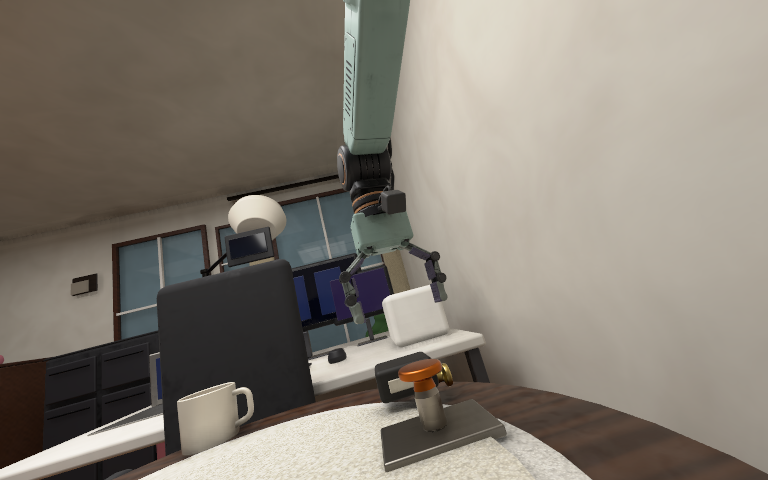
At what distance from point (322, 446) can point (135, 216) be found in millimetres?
4172

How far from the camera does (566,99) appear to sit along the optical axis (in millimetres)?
607

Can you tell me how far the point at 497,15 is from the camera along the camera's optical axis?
754 mm

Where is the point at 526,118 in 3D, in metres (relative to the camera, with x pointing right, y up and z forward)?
(0.385, 0.328, 0.739)

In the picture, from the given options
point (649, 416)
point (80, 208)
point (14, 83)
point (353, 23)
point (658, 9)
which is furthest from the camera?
point (80, 208)

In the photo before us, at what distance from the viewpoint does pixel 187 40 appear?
1.679 metres

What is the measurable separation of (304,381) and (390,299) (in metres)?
0.499

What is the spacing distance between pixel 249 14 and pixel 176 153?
5.097ft

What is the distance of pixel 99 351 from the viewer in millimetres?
2023

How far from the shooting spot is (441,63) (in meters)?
1.136

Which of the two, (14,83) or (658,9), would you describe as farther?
(14,83)

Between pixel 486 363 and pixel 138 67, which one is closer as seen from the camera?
pixel 486 363

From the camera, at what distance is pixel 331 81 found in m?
2.235

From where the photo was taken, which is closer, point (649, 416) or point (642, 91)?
point (642, 91)

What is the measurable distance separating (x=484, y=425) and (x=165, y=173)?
3.508m

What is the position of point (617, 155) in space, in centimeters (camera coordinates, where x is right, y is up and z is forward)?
(45.0, 16.3, 52.7)

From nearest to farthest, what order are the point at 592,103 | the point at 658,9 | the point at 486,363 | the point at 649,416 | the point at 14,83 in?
1. the point at 658,9
2. the point at 592,103
3. the point at 649,416
4. the point at 486,363
5. the point at 14,83

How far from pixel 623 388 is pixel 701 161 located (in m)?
0.525

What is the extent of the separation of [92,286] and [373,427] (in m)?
4.185

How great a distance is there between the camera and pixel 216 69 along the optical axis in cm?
189.6

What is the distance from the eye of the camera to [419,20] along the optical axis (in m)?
1.245

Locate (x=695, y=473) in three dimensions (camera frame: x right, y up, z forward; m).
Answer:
(0.215, -0.161, 0.188)

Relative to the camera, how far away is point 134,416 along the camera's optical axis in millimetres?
1285
